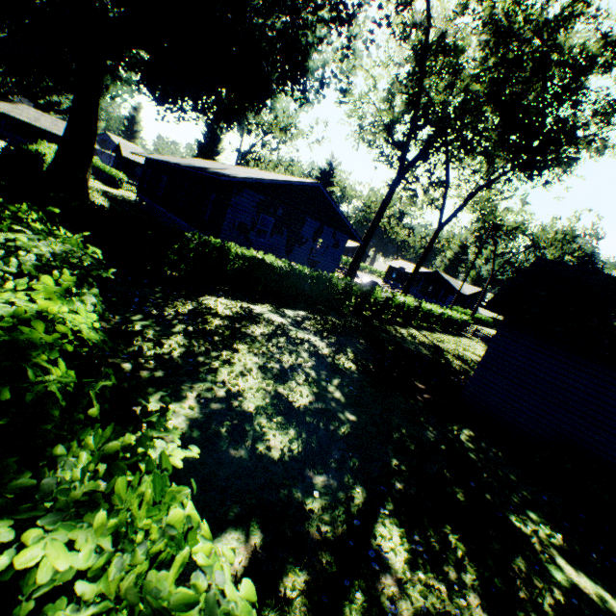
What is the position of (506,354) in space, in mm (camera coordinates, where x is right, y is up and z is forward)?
(6312, -1482, 9781)

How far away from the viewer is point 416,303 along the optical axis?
2375 centimetres

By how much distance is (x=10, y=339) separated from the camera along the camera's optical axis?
1555 millimetres

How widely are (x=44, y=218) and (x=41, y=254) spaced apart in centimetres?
136

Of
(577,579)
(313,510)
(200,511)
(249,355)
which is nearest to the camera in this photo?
(200,511)

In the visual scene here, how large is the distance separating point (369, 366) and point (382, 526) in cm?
642

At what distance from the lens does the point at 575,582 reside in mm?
4672

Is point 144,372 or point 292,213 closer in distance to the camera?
point 144,372

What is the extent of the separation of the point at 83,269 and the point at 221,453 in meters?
3.13

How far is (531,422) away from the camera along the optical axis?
359 inches

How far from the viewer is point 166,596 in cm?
74

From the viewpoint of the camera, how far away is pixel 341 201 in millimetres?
66562

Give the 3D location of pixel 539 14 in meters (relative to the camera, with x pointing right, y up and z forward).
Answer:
(12.20, 15.45, 16.23)

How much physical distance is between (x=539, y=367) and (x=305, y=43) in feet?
66.0

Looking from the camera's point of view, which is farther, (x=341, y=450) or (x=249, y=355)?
(x=249, y=355)

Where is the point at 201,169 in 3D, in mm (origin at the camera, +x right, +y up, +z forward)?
(-6172, 8016, 17875)

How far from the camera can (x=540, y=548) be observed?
201 inches

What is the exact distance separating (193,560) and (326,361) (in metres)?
6.79

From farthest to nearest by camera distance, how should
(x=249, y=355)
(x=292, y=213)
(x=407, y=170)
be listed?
(x=407, y=170)
(x=292, y=213)
(x=249, y=355)

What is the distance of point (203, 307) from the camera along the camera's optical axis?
9820 millimetres

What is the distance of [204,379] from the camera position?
604 cm

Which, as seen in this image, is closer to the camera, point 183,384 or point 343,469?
point 343,469

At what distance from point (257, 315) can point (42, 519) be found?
10583mm
